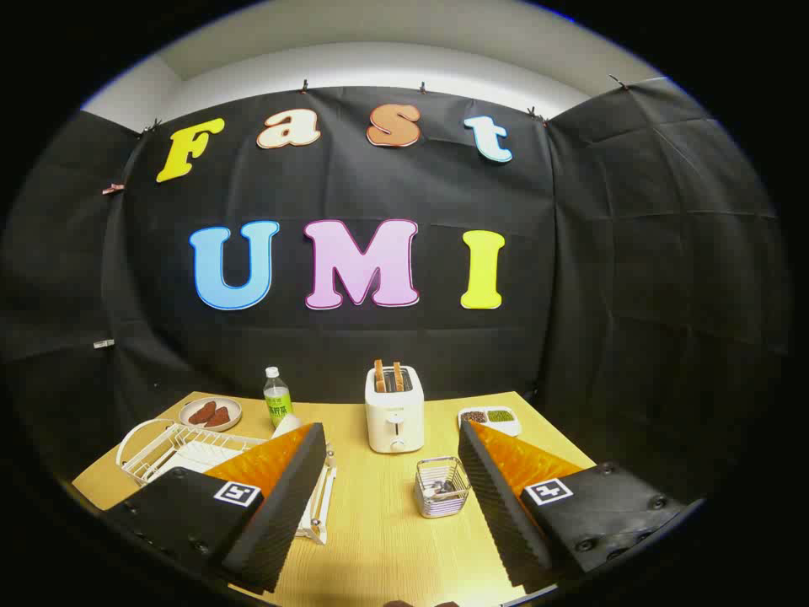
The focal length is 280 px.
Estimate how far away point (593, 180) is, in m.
0.773
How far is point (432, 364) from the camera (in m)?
0.923
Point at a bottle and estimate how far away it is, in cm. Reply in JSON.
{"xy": [277, 396], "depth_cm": 55.3}
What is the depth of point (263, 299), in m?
0.782
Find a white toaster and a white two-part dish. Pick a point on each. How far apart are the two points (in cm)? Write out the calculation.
White toaster: at (394, 410), depth ≈ 51.4 cm
White two-part dish: at (490, 418), depth ≈ 65.2 cm
Gap across the image ≈ 26.7 cm
Depth gap = 65.2 − 51.4 = 13.8 cm
Total distance = √(gap across the image² + depth gap²) = √(26.7² + 13.8²) = 30.1 cm
